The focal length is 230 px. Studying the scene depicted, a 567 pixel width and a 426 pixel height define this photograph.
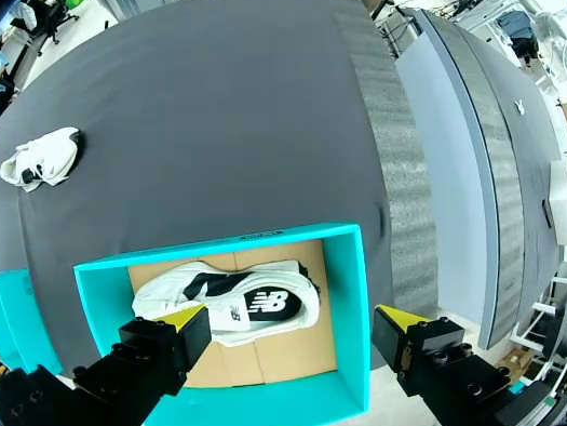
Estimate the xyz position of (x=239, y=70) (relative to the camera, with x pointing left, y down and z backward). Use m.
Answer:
(0.088, -0.276, -0.377)

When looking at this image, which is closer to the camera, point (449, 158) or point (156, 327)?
point (156, 327)

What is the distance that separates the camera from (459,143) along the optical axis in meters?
0.56

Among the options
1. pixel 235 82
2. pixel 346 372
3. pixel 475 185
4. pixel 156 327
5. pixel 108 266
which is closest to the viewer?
pixel 156 327

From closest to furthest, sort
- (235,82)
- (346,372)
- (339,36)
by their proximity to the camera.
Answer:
(346,372) → (235,82) → (339,36)

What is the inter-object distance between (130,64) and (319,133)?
0.47 metres

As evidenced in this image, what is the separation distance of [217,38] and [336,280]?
1.753 ft

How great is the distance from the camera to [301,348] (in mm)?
360

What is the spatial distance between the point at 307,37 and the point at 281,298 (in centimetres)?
52.6

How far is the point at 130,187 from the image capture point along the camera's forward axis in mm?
344

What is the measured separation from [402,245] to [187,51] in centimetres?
60.2

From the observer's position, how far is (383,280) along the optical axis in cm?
38.8

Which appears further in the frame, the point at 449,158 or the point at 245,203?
the point at 449,158

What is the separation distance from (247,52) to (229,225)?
35.0 cm

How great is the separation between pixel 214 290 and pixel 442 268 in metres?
0.85

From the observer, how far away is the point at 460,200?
605mm

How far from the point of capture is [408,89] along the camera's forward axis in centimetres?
73.4

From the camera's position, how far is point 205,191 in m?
0.36

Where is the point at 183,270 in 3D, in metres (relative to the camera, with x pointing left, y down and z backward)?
(0.153, 0.086, -0.315)

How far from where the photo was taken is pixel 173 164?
356mm

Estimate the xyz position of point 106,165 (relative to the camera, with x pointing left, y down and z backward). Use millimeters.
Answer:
(345, -95, -339)

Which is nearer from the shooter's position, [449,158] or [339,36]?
[339,36]

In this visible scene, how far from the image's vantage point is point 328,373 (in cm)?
35.7
